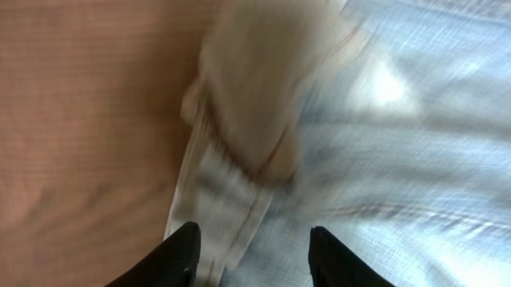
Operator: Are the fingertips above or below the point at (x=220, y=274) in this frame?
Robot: Above
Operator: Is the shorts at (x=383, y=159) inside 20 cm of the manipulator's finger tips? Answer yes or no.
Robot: Yes
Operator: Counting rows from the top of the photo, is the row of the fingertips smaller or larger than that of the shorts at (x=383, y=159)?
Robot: Larger
